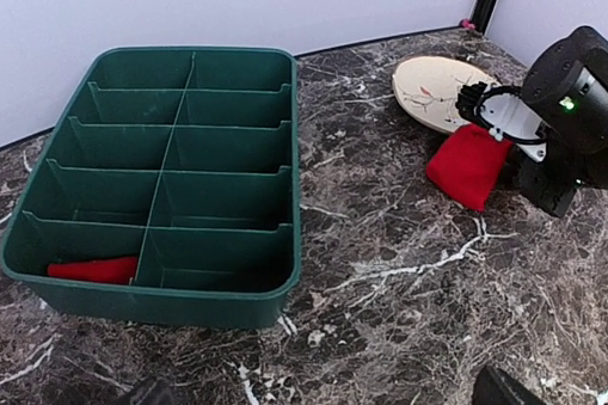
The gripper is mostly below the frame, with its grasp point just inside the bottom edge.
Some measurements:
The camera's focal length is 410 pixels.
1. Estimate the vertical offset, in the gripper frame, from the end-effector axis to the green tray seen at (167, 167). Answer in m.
Go 0.051 m down.
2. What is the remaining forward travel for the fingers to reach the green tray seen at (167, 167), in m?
0.276 m from the fingertips.
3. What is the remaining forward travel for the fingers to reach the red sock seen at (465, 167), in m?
0.326 m from the fingertips.
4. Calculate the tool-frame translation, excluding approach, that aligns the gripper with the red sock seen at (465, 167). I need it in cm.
The gripper should go 15.6 cm to the right and 7.1 cm down.
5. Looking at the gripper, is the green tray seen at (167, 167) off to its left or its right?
Hmm, left.
